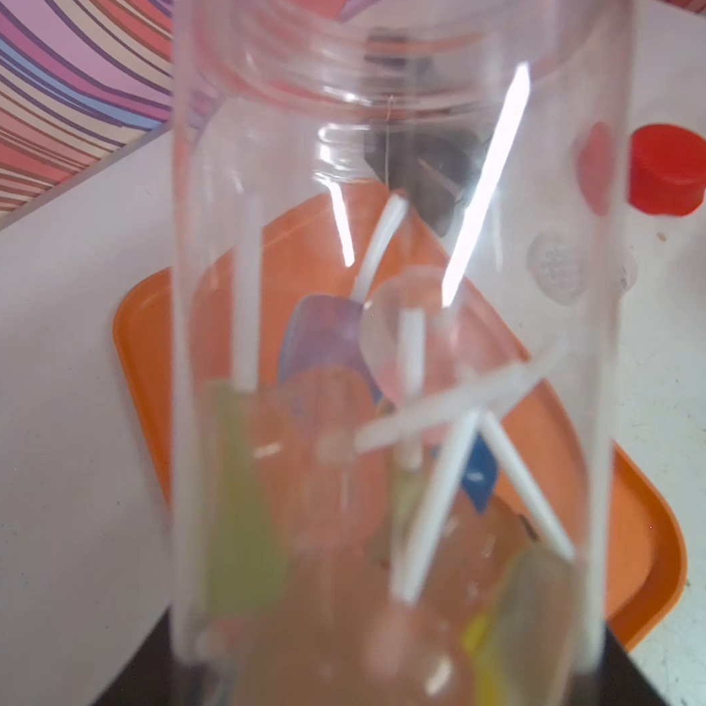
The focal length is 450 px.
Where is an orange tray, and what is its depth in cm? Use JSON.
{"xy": [645, 543], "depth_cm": 23.4}
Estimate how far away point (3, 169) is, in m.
0.377
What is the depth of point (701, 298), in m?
0.312
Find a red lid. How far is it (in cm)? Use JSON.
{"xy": [672, 157], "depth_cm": 34.3}
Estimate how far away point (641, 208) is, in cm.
35.3
